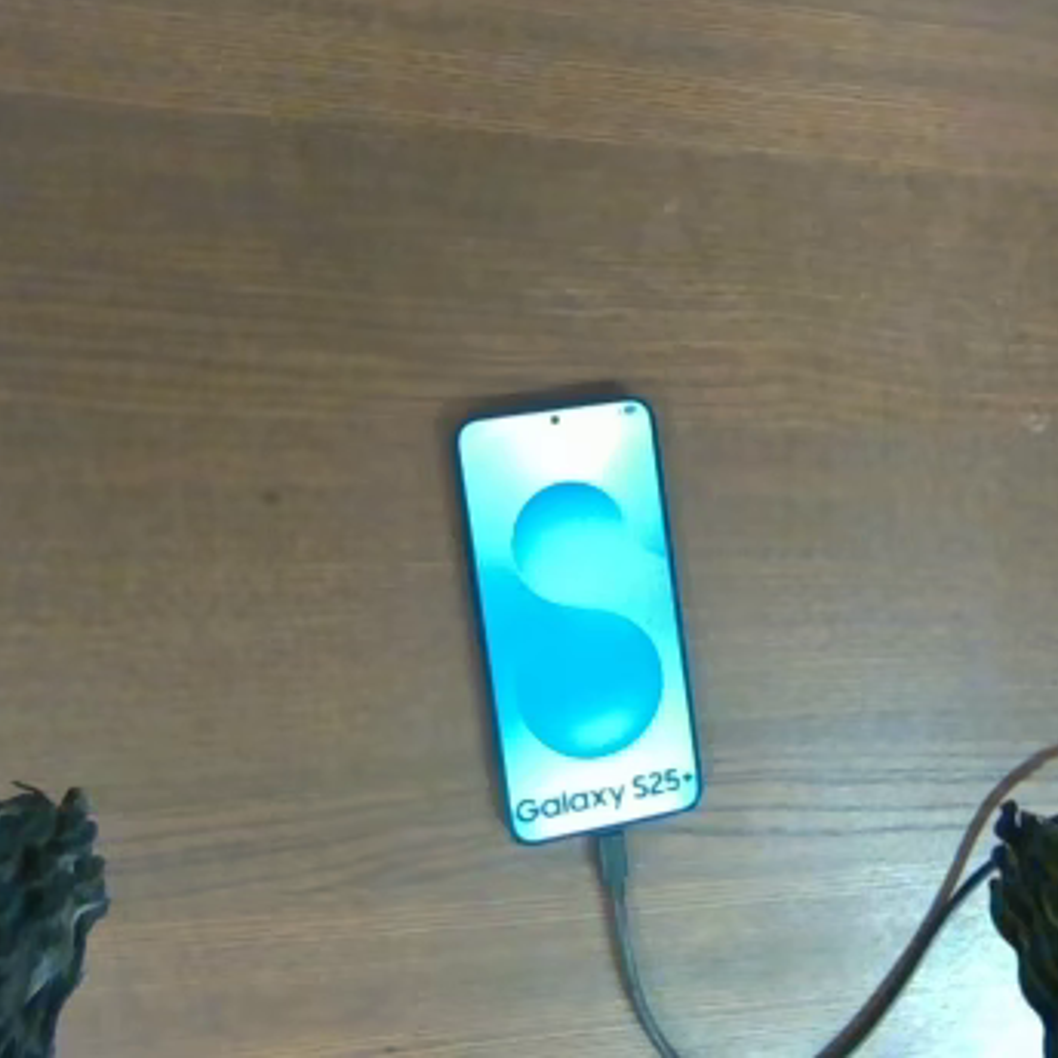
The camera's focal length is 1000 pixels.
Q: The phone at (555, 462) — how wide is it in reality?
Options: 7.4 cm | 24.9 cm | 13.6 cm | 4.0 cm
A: 7.4 cm
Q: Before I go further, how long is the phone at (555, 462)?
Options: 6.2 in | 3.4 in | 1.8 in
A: 6.2 in
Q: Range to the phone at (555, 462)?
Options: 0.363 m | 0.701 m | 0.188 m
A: 0.363 m
